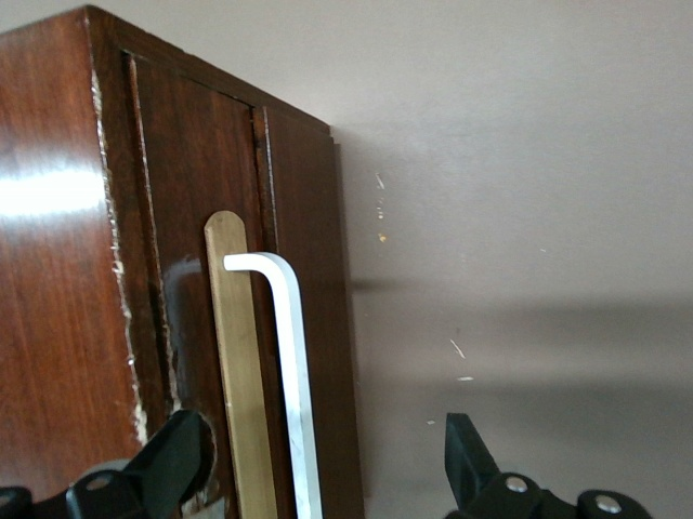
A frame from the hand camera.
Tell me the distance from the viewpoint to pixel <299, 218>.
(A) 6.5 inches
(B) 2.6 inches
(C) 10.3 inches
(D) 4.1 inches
(C)
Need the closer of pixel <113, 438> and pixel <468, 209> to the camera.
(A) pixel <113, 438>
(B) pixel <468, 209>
(A)
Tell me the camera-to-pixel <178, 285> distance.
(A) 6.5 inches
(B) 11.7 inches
(A)
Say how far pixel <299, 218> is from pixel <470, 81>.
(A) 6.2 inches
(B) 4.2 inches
(A)
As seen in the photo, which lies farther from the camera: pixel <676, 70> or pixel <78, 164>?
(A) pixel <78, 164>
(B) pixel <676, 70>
(B)
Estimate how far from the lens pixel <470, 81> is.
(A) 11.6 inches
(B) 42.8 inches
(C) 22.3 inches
(A)
